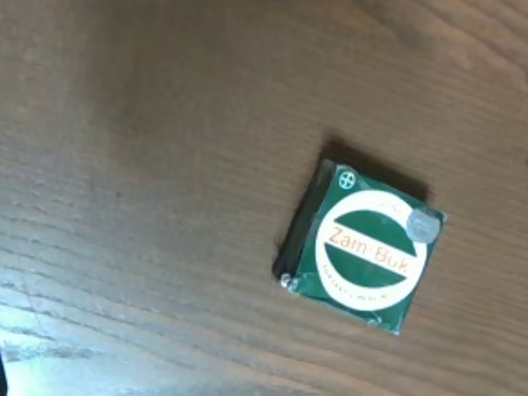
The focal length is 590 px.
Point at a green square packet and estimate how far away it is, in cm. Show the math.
Position in the image: (354, 257)
Opposite edges: (294, 218), (423, 273)
Span in the image = sqrt((423 - 294)**2 + (273 - 218)**2) = 140 px
Real span ~ 6.6 cm
Distance from the camera = focal length * real span / span in the image = 590 * 6.6 / 140 = 27.8 cm
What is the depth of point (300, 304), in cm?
28.7
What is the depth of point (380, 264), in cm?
27.1
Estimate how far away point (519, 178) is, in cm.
32.4
